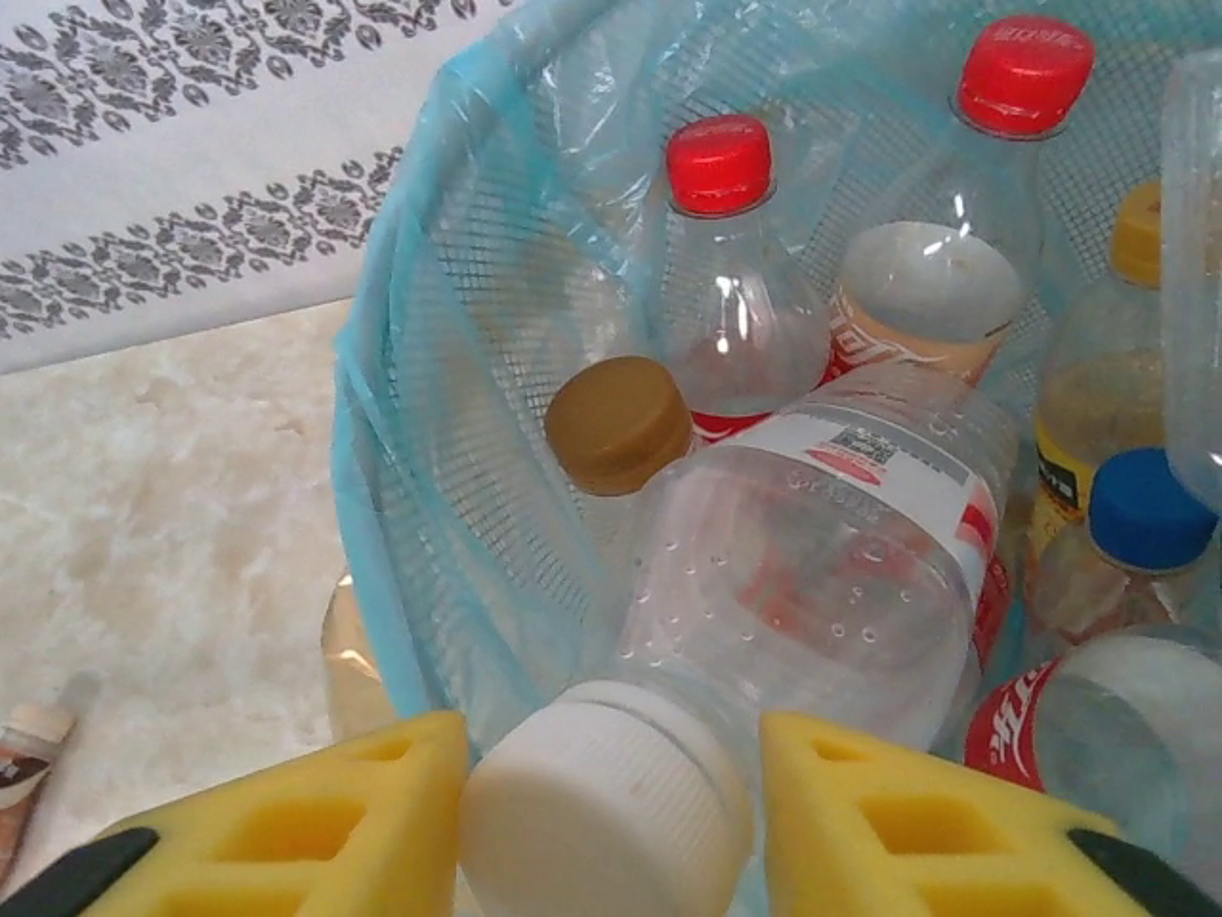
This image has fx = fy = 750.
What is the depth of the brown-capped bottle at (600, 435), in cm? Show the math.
Physical size: about 3.8 cm
Edges: (557, 460), (678, 391)
Size in the image = sqrt((678 - 557)^2 + (460 - 391)^2) = 139 px
Depth = focal length * physical size / size in the image = 750 * 3.8 / 139 = 20.5 cm
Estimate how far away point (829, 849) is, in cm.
6.5
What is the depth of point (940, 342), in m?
0.24
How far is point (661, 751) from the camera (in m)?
0.08
